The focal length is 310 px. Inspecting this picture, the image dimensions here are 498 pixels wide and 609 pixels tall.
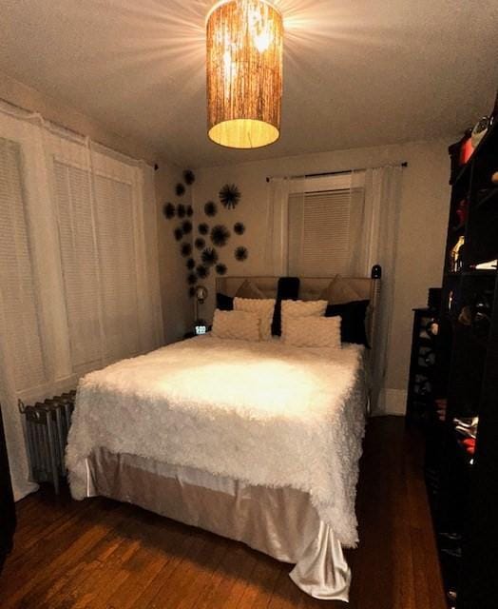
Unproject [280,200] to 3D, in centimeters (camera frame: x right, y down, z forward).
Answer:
(34, -113, 337)

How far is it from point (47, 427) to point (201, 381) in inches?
41.9

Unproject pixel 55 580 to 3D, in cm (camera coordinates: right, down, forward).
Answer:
(-90, 128, 145)

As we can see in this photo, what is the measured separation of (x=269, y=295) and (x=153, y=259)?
126cm

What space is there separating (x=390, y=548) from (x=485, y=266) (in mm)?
1477

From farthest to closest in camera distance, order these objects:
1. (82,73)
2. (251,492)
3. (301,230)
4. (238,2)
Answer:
(301,230) → (82,73) → (251,492) → (238,2)

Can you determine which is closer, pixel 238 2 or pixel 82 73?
pixel 238 2

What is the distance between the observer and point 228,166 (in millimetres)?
3600

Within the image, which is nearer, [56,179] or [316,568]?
[316,568]

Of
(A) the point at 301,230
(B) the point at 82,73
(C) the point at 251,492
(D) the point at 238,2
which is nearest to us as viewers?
(D) the point at 238,2

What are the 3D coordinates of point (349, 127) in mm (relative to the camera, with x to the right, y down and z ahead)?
(845, -1486, 2631)

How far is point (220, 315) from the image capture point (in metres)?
3.01

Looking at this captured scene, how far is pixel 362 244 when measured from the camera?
311cm

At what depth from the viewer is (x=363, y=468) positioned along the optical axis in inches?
90.9

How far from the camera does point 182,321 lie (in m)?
3.78

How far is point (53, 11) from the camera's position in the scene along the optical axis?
1441 millimetres

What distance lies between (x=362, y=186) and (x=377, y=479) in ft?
8.33

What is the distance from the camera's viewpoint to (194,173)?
3744 millimetres

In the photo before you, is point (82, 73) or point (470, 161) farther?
point (82, 73)

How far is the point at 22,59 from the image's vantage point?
177 cm

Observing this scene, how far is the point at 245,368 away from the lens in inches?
78.7

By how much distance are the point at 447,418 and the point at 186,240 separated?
310cm

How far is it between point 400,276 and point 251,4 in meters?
2.52
